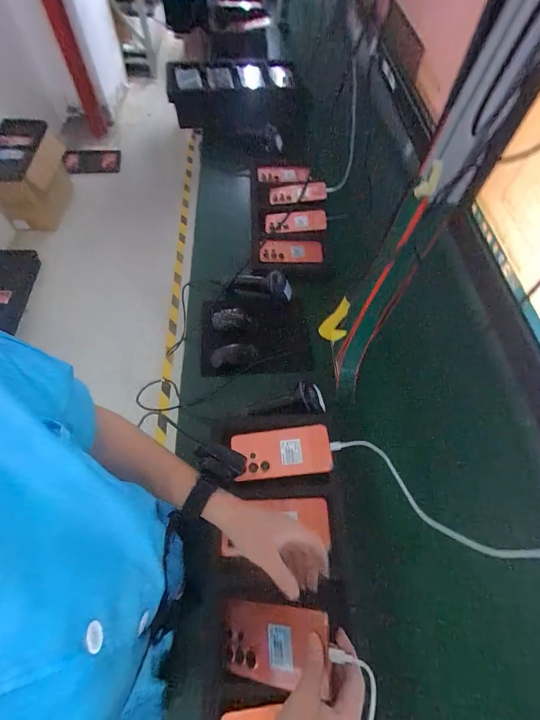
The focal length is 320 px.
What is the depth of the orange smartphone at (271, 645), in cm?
39.2
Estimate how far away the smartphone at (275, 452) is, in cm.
53.8
